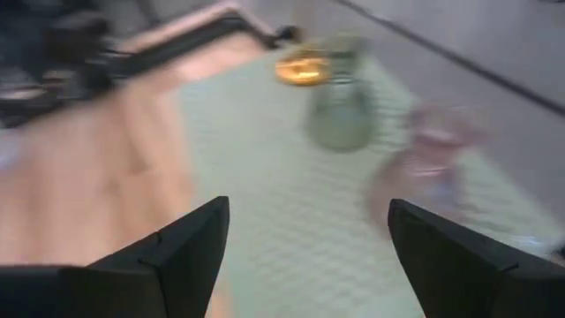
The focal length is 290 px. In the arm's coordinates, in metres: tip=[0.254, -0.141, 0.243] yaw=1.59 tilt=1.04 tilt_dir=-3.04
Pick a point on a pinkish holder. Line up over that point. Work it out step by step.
Pinkish holder: at (432, 159)
Spot straight below the gripper: below the picture
Error right in the picture ≈ 0.170 m
Error up in the picture ≈ 0.206 m
Picture right, in the arm's axes = (cos(yaw), sin(yaw)) = (cos(1.59), sin(1.59)) = (-0.019, 1.000)
Picture up, in the arm's axes = (-sin(yaw), cos(yaw)) = (-1.000, -0.019)
Move = error right × picture right + error up × picture up = 0.170 × (-0.019, 1.000) + 0.206 × (-1.000, -0.019) = (-0.209, 0.166) m
Target = tip + move = (0.254, -0.141) + (-0.209, 0.166) = (0.045, 0.025) m
Length of the move = √((-0.209)² + 0.166²) = 0.267 m
Lined up before moving (within 0.02 m)? 0.267 ≥ 0.02, so no
